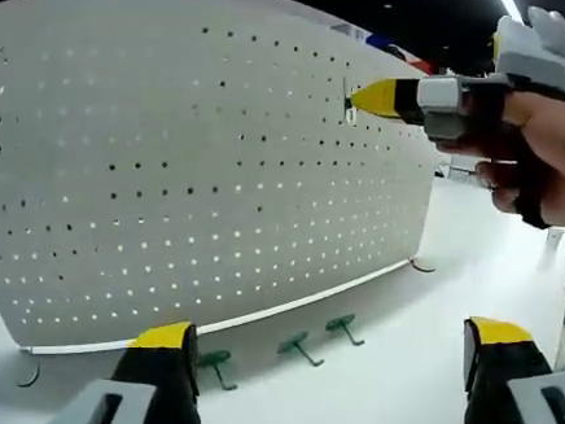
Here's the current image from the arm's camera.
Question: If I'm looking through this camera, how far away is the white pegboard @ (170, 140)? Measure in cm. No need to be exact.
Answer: 23

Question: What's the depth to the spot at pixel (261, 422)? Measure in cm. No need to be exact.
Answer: 20

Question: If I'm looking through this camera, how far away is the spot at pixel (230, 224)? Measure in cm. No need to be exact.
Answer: 29

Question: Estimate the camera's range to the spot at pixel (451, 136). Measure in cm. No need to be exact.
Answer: 16

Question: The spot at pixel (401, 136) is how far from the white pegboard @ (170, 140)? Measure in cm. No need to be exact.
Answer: 33

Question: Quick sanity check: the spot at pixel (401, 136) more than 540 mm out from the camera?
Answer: nope

